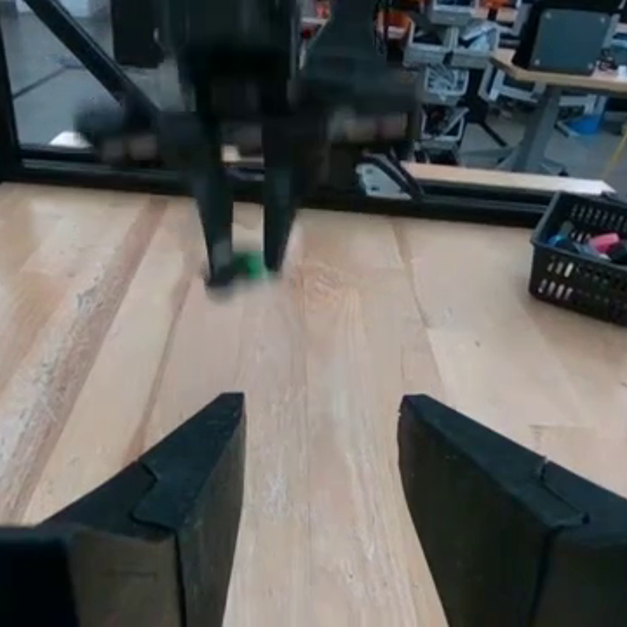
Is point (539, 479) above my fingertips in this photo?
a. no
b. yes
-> a.
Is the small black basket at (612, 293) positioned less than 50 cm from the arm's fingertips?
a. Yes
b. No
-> a.
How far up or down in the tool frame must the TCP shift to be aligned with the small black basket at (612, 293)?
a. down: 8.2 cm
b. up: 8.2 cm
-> a.
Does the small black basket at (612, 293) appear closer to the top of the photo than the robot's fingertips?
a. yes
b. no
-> a.
